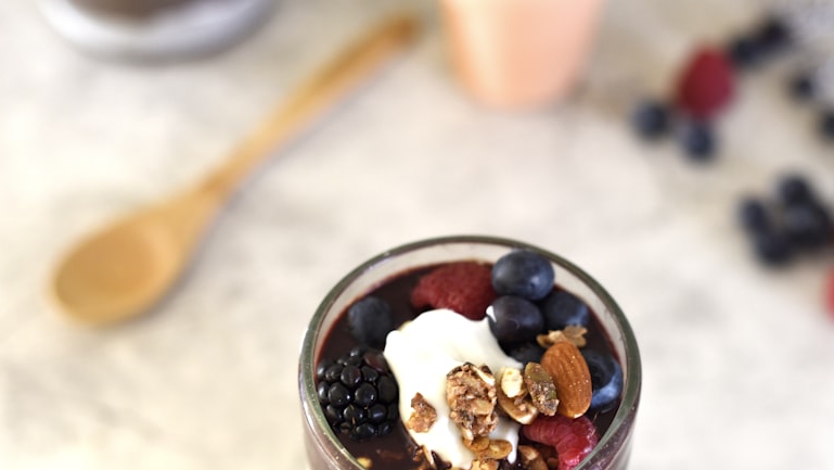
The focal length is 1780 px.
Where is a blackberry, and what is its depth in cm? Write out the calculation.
Position in the image: (358, 394)
Edges: (342, 356), (375, 436)
Apparent size = √((375 − 342)² + (436 − 356)²) = 87 px
Physical size ≈ 2.1 cm
Depth = focal length × physical size / apparent size = 1780 × 2.1 / 87 = 43.0 cm
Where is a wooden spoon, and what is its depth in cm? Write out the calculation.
Position in the image: (184, 217)
Edges: (67, 315), (415, 18)
Apparent size = √((415 − 67)² + (315 − 18)²) = 458 px
Physical size ≈ 15.2 cm
Depth = focal length × physical size / apparent size = 1780 × 15.2 / 458 = 59.1 cm
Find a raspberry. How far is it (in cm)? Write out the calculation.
Position in the image: (456, 289)
Edges: (410, 293), (491, 288)
Apparent size = √((491 − 410)² + (293 − 288)²) = 81 px
Physical size ≈ 2.1 cm
Depth = focal length × physical size / apparent size = 1780 × 2.1 / 81 = 46.1 cm
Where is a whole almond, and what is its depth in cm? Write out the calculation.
Position in the image: (568, 378)
Edges: (559, 342), (579, 416)
Apparent size = √((579 − 559)² + (416 − 342)²) = 77 px
Physical size ≈ 1.9 cm
Depth = focal length × physical size / apparent size = 1780 × 1.9 / 77 = 43.9 cm
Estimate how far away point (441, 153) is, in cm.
63.2
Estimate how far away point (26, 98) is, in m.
0.640
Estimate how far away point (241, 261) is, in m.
0.596
